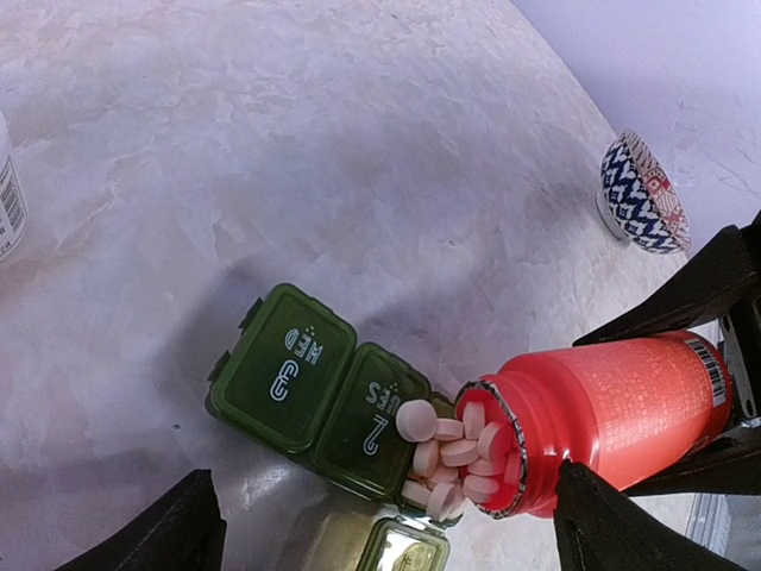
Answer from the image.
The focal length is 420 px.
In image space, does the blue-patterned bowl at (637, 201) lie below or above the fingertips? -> above
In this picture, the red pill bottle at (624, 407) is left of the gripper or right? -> right
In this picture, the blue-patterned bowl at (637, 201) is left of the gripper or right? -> right
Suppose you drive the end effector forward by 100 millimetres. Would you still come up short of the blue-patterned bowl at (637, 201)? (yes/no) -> yes
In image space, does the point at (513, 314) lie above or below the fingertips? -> above
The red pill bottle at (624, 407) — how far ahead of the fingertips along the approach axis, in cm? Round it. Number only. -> 1
